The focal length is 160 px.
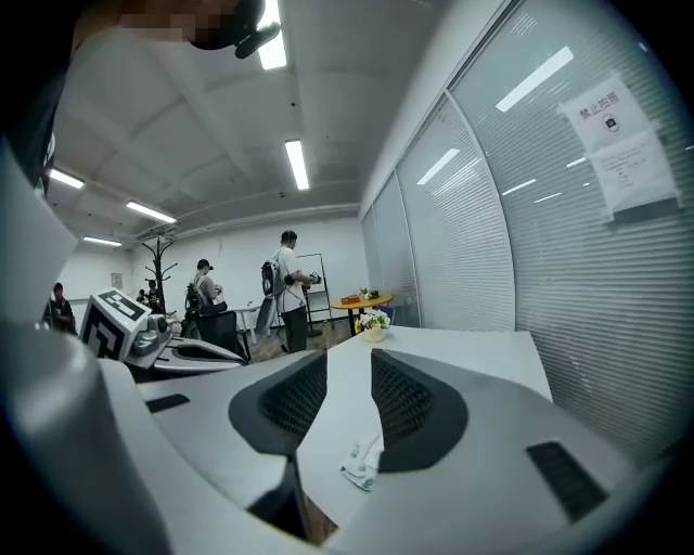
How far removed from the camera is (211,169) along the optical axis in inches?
111.79

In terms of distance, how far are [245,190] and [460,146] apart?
5.168m

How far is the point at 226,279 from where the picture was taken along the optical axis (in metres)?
4.180

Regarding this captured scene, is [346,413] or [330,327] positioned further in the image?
[330,327]

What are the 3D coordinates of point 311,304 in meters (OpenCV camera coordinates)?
(-0.978, 0.800, 4.244)

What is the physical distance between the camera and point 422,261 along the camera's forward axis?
1678 mm

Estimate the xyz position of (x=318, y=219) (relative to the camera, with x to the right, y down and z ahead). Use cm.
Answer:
(-84.1, -150.8, 437.1)

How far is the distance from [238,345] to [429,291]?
2.533 meters

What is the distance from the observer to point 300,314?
2.034m

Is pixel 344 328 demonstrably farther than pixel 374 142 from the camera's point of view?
Yes

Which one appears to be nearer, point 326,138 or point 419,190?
point 419,190

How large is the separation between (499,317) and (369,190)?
9.951ft

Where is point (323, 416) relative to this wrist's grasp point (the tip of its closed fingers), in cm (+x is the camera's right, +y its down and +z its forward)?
(-7.3, 40.7, 32.0)

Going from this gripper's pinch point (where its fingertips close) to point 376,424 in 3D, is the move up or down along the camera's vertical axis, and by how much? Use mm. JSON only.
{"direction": "down", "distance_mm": 383}

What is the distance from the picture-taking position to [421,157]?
1303 millimetres

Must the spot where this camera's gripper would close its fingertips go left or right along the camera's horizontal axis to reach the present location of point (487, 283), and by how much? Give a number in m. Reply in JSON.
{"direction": "right", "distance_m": 0.921}

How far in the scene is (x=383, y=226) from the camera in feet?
8.782

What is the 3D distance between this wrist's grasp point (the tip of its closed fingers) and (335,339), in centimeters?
339.1

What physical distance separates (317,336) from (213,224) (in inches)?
161.66

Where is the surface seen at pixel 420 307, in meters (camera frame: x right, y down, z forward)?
(0.862, 0.404, 1.866)

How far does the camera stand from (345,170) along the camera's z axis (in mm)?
3742

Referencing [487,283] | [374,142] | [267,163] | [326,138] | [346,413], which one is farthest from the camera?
[267,163]

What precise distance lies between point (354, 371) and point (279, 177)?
4657 millimetres

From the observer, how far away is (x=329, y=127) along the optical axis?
2375 millimetres

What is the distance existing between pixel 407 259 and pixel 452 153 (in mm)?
1310

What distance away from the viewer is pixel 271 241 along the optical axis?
4288 millimetres

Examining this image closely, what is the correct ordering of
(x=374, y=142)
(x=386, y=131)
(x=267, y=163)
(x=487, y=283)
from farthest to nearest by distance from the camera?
(x=267, y=163) → (x=374, y=142) → (x=386, y=131) → (x=487, y=283)
